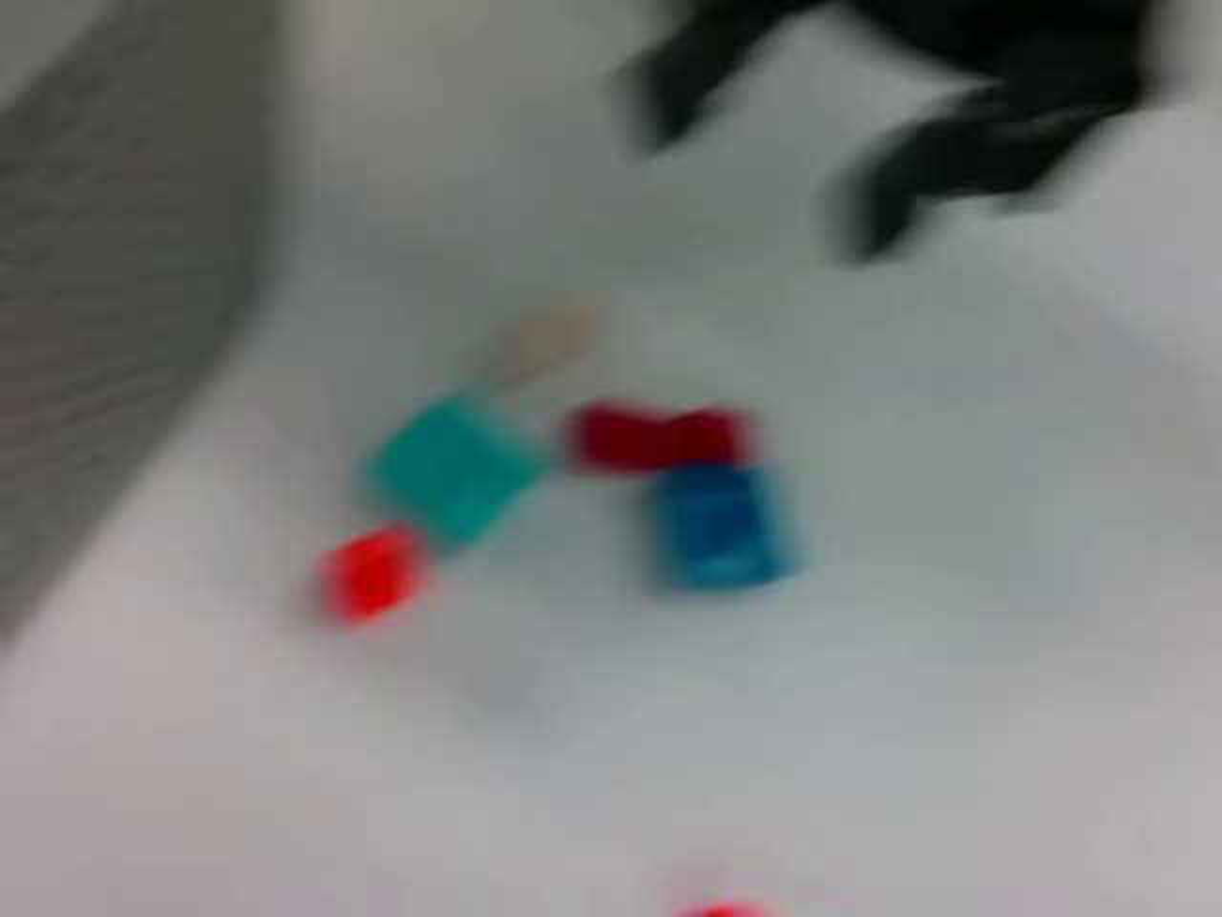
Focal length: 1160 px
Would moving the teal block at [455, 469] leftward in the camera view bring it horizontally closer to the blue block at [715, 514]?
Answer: no
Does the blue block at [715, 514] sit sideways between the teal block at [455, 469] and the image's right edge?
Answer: yes
